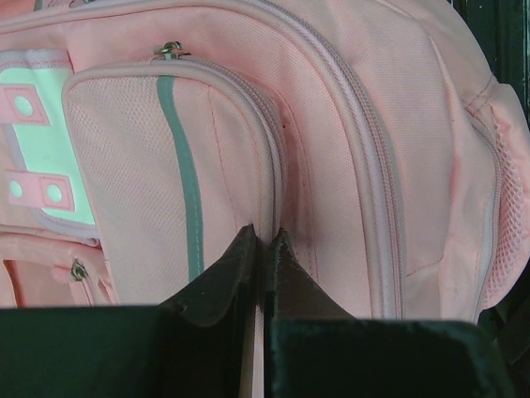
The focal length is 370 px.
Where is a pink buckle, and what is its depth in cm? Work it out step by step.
Pixel: (7, 104)
Edges: (14, 85), (14, 123)
Span in pixels = 123 - 85 = 38 px
Real span ≈ 2.1 cm
Depth = focal length × real span / span in pixels = 370 × 2.1 / 38 = 20.4 cm
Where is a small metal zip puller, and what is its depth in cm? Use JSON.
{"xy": [172, 51], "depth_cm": 16.3}
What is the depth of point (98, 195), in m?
0.17
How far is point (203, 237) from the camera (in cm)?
16.0
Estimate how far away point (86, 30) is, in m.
0.18
